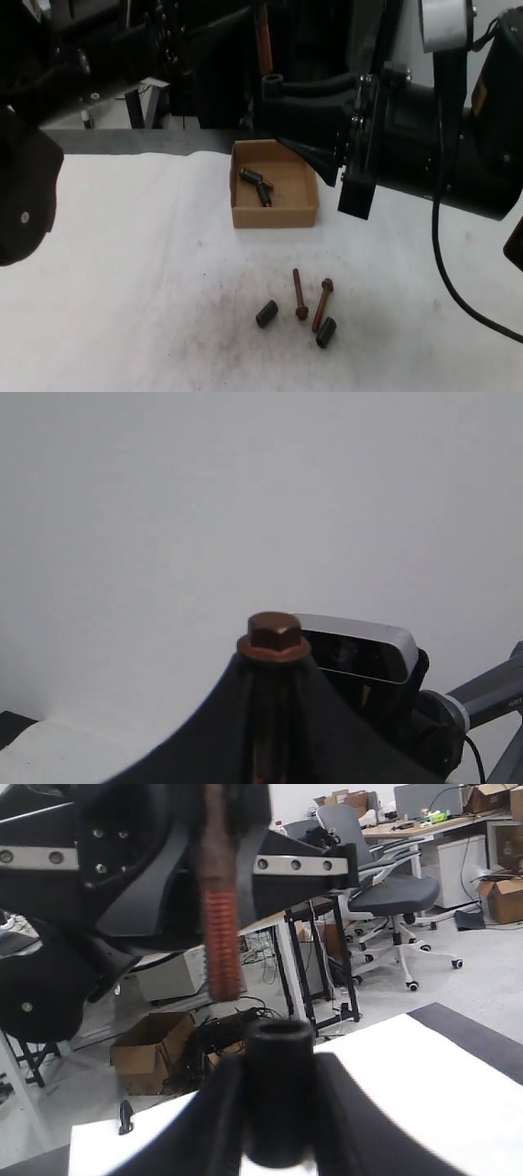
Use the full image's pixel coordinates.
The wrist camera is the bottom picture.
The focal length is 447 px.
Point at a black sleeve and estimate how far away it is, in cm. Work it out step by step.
Location: (277, 1113)
Opposite edges: (278, 1018), (278, 1168)
Size in the image = 1168 - 1018 = 150 px
Actual size ≈ 3.5 cm
Distance = focal length * actual size / size in the image = 447 * 3.5 / 150 = 10.4 cm
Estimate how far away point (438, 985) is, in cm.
258.3
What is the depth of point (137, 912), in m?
0.162
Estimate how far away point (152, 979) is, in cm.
320.8
